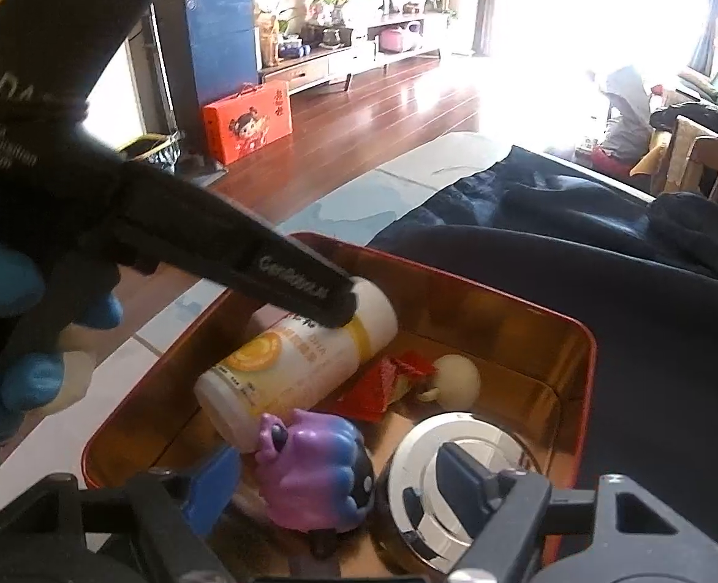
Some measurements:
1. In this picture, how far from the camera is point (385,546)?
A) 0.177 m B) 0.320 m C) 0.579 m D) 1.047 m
A) 0.177 m
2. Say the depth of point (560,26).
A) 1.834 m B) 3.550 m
B) 3.550 m
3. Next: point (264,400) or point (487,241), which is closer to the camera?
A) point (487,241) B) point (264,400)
B) point (264,400)
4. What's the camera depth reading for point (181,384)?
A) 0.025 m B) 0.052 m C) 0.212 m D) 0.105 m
C) 0.212 m
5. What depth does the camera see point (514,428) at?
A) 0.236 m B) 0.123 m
A) 0.236 m
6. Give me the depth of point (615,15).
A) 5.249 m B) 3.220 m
B) 3.220 m
